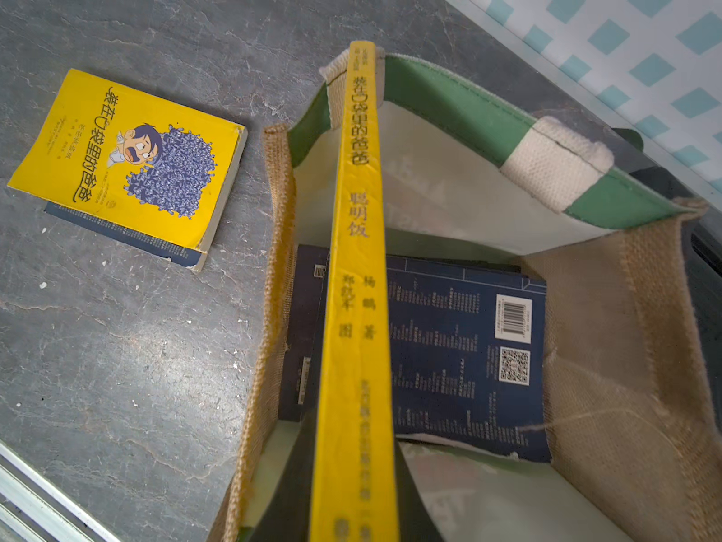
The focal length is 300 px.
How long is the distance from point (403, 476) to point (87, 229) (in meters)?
0.432

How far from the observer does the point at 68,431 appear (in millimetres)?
328

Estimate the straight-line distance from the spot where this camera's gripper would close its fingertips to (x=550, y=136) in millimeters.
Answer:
152

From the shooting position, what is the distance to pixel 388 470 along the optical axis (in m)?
0.059

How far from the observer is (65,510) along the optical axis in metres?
0.326

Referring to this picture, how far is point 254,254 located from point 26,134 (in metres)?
0.296

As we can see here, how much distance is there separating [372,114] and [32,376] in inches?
18.23

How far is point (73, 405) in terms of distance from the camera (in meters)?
0.329

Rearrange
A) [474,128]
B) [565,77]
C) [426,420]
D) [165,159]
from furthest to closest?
[565,77] > [165,159] > [426,420] > [474,128]

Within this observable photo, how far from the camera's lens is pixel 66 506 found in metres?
0.327

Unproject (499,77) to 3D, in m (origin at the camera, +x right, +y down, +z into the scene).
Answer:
(0.174, -0.227, 0.382)

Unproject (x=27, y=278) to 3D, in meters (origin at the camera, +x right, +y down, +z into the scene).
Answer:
(-0.381, 0.009, 0.329)

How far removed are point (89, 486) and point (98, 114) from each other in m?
0.384

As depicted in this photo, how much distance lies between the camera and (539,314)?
0.261 m

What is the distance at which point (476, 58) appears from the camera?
38.0cm

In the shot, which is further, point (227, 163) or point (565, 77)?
point (565, 77)

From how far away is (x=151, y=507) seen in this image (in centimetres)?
33.3

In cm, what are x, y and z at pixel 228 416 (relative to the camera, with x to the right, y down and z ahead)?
(-15.1, 15.4, 34.3)

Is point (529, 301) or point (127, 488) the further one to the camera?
point (127, 488)

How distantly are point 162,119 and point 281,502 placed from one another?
15.32 inches

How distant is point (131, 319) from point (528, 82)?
0.549 m

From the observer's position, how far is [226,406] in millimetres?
343

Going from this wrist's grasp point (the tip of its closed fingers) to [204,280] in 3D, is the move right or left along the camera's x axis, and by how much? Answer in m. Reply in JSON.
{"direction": "left", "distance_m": 0.180}

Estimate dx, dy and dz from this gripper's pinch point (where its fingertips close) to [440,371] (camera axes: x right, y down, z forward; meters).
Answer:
(0.067, 0.027, 0.153)

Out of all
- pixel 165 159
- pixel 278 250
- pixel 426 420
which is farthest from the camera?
pixel 165 159

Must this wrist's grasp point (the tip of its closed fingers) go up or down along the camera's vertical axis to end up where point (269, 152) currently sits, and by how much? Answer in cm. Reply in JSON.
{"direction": "up", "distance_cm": 9.7}

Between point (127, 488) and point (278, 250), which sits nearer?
point (278, 250)
